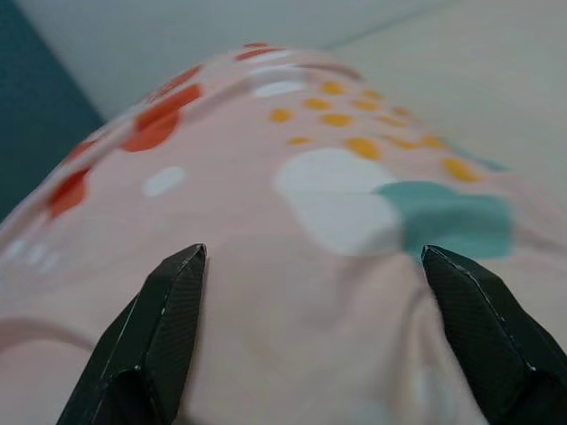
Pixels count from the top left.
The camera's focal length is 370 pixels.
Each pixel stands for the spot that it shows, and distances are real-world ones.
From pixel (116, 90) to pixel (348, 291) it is 99.6cm.
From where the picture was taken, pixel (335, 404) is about 8.5cm away.
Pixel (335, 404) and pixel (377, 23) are 91.6cm apart.
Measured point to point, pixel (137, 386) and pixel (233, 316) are 3.4cm apart.
